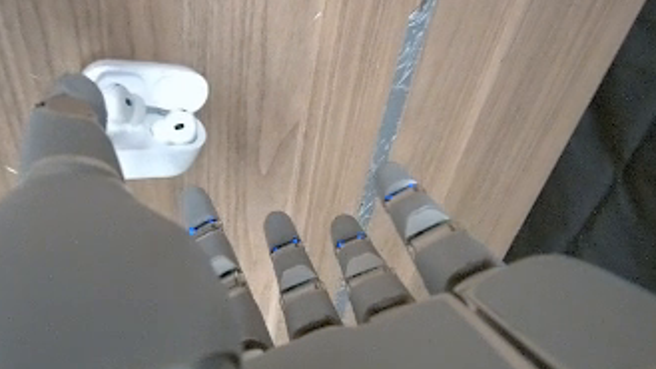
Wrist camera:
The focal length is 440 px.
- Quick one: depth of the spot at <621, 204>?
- about 48.4 cm
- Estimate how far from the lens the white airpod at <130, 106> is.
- about 18.4 cm
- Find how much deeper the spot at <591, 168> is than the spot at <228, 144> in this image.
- about 25.0 cm
